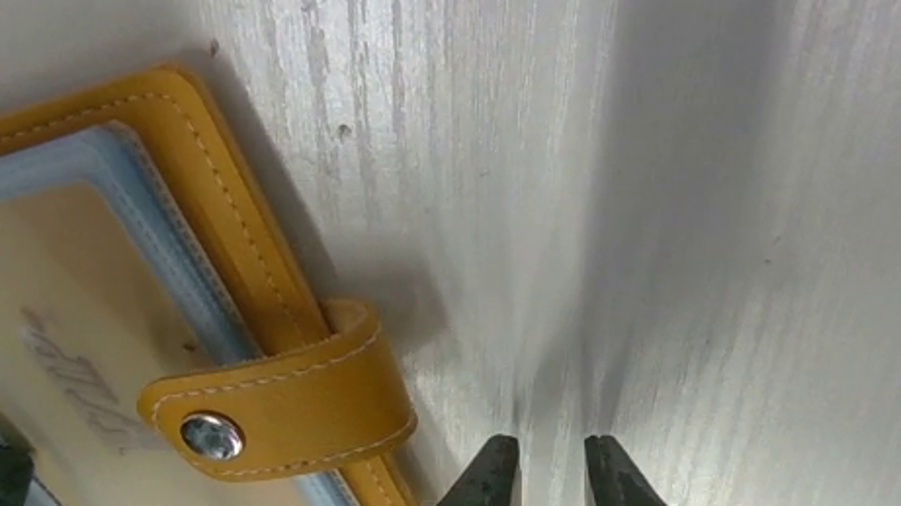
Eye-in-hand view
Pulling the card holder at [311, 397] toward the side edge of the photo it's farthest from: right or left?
right
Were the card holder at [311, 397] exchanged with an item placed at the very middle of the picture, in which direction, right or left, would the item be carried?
left
